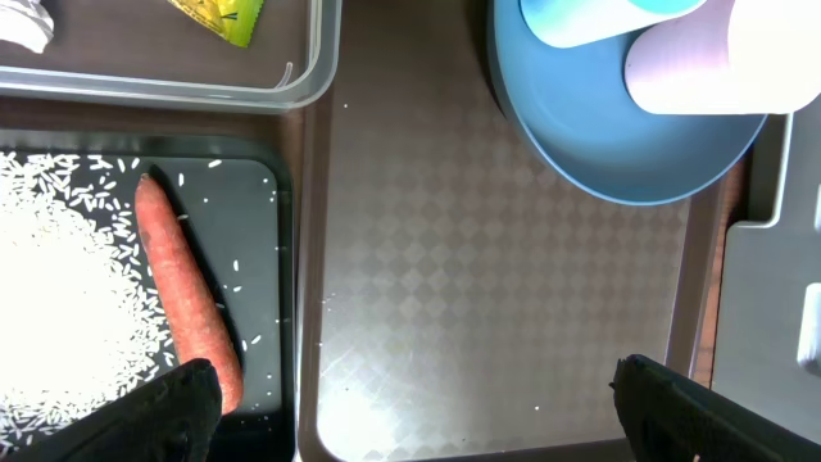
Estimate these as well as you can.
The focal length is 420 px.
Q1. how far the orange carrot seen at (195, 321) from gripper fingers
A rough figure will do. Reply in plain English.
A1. 7 inches away.

